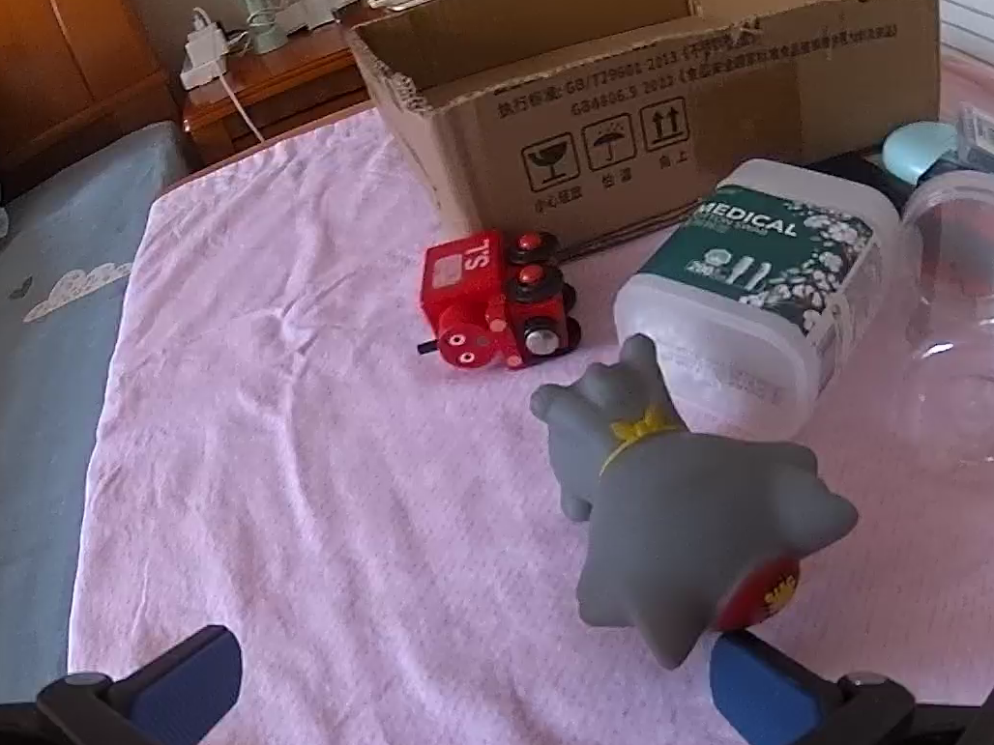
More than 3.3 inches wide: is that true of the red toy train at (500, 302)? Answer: no
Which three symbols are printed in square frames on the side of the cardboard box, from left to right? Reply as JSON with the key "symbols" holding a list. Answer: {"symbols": ["glass", "umbrella", "two upward arrows"]}
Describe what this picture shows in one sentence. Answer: Between two dark gripper fingers with blue pads, a pink cloth holds a grey toy animal, a small red toy vehicle, clear plastic containers and an open cardboard box.
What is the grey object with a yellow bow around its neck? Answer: It is a toy animal figure.
